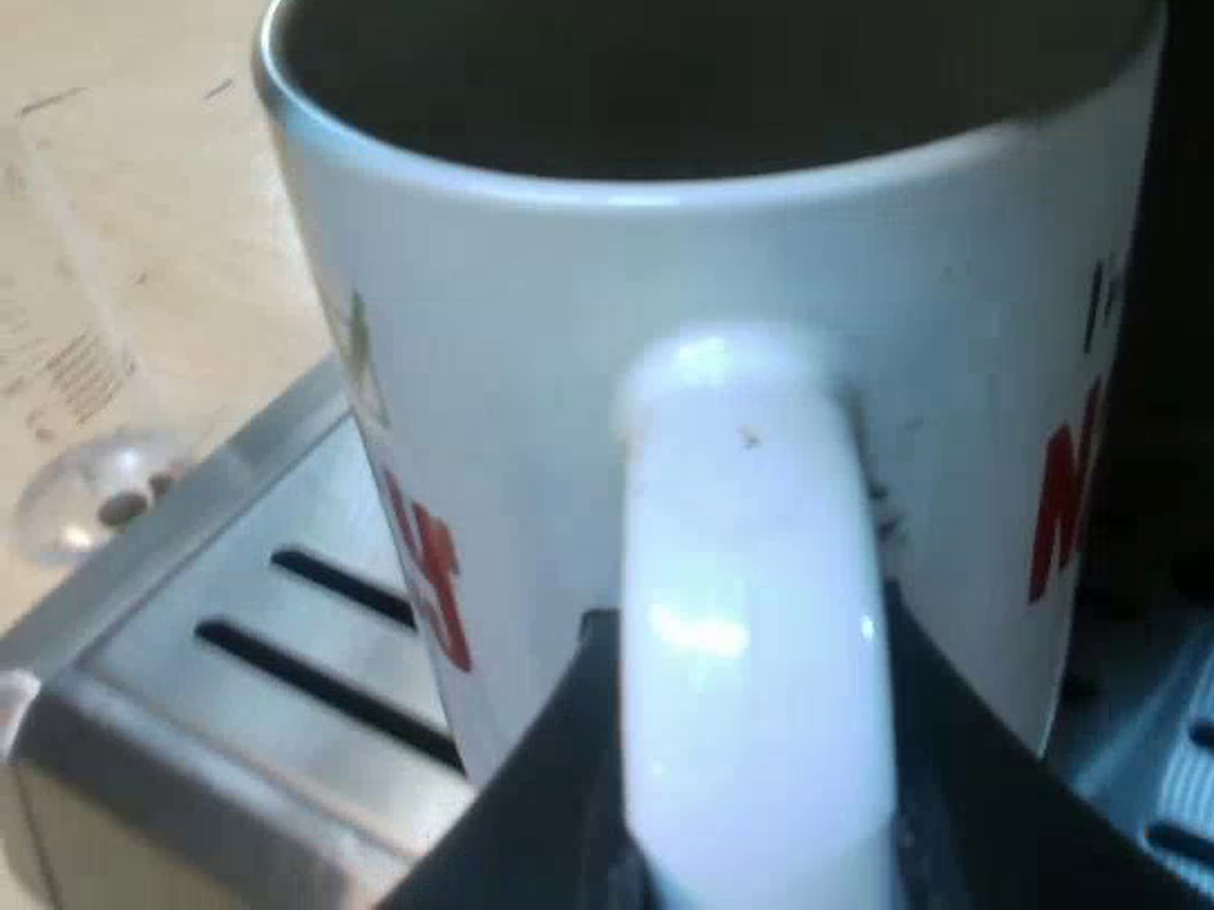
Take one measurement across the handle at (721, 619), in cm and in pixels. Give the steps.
Real size ≈ 1.7 cm
Endpoints: (622, 624), (881, 613)
Apparent size = sqrt((881 - 622)^2 + (624 - 613)^2) = 259 px
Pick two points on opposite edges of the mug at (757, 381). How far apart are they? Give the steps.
Real size ≈ 7.8 cm
Endpoints: (342, 359), (1106, 400)
Apparent size = sqrt((1106 - 342)^2 + (400 - 359)^2) = 765 px
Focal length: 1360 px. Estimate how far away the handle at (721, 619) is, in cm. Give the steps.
Depth = focal length * real size / apparent size = 1360 * 1.7 / 259 = 8.9 cm
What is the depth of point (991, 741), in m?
0.08
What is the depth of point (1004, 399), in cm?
12.6
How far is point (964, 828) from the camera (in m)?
0.07
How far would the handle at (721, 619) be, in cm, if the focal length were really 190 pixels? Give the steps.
Depth = focal length * real size / apparent size = 190 * 1.7 / 259 = 1.2 cm
